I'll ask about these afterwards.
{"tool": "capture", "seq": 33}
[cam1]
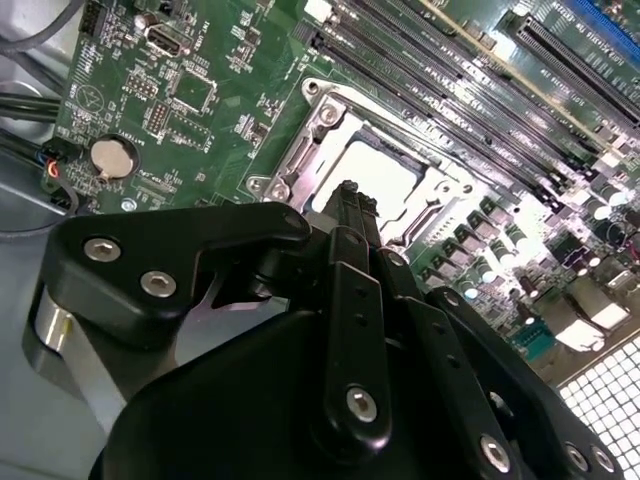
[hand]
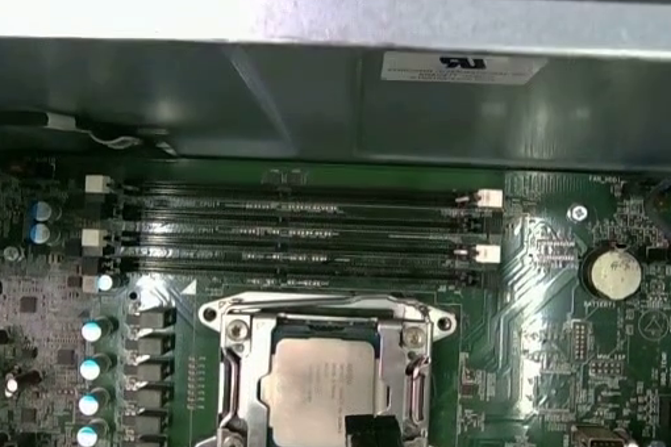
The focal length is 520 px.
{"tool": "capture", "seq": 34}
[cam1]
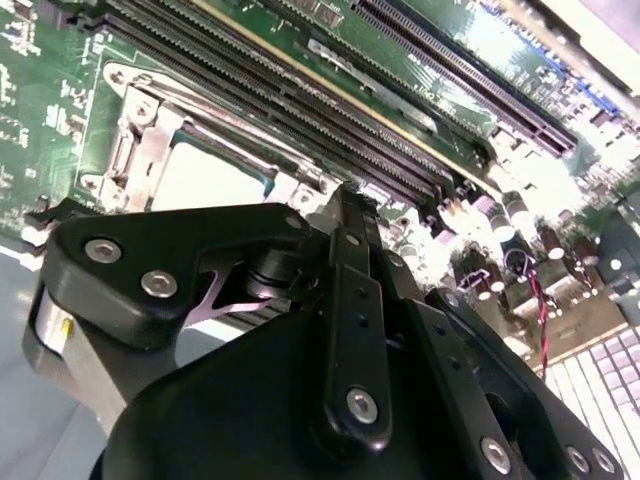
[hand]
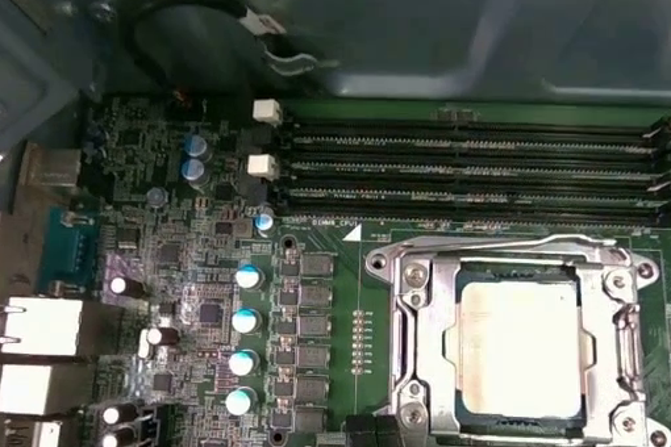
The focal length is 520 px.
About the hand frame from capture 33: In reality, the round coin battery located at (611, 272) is 2.3 cm wide.
